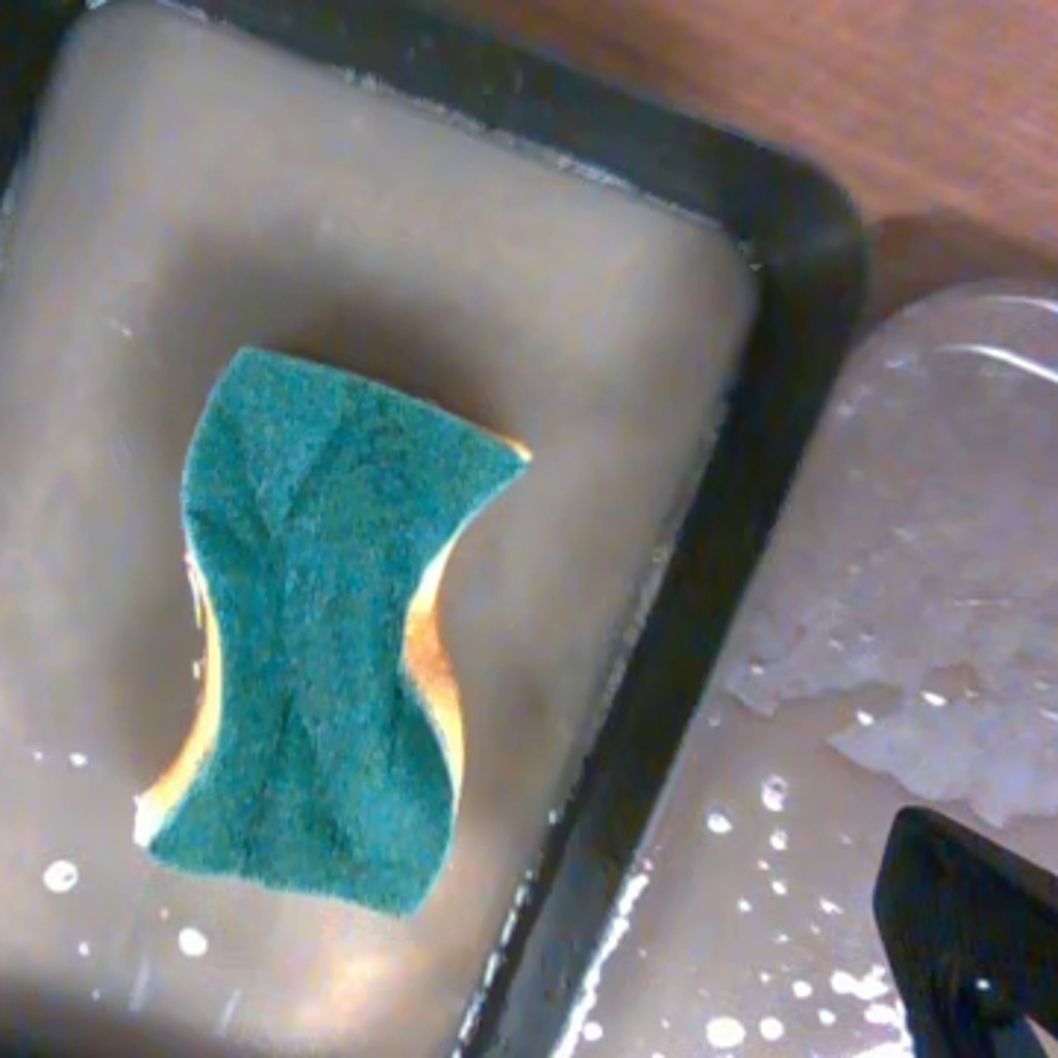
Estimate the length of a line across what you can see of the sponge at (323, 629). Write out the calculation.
Actual size ≈ 11.5 cm
Opposite edges: (271, 889), (374, 382)
Apparent size = √((374 − 271)² + (889 − 382)²) = 517 px
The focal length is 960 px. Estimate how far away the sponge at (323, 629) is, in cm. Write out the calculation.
Distance from the camera = focal length × actual size / apparent size = 960 × 11.5 / 517 = 21.4 cm
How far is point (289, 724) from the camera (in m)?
0.215
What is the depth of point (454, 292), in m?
0.229
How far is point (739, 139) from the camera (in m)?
0.190
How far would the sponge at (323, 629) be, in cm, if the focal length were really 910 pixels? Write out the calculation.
Distance from the camera = focal length × actual size / apparent size = 910 × 11.5 / 517 = 20.2 cm
